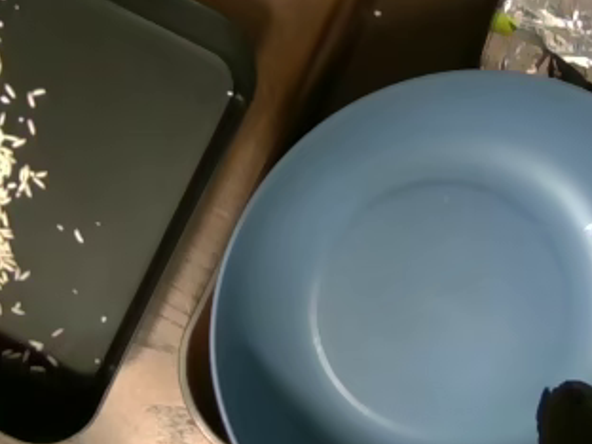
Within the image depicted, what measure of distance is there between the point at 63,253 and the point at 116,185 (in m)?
0.039

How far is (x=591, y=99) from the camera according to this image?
233mm

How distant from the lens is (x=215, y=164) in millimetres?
273

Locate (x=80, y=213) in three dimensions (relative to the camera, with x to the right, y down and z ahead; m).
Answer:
(-0.097, -0.004, 0.271)

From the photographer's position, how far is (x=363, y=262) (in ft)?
0.917

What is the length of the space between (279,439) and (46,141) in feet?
0.539

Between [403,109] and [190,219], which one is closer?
[403,109]

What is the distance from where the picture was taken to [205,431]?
28.6cm

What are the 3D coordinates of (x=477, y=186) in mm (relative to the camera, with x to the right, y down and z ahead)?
(80, -16, 279)

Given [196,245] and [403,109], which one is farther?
[196,245]

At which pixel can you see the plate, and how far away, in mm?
[475, 295], 286 mm

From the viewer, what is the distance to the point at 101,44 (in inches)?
10.40

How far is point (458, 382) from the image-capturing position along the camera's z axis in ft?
0.951

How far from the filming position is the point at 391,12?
0.902 feet

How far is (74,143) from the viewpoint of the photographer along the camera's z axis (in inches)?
10.54

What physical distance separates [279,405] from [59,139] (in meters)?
0.152

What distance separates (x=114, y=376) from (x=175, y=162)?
10.1 centimetres
